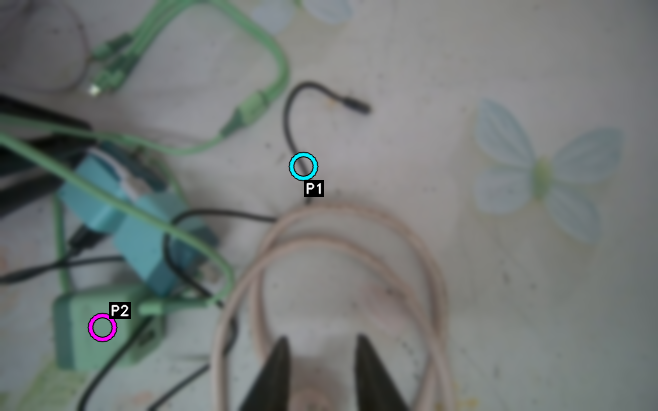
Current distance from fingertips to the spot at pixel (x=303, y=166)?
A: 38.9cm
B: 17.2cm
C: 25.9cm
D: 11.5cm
D: 11.5cm
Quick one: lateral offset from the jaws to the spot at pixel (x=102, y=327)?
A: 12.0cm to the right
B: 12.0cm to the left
B: 12.0cm to the left
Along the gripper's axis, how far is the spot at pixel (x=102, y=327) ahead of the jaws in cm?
2.7cm
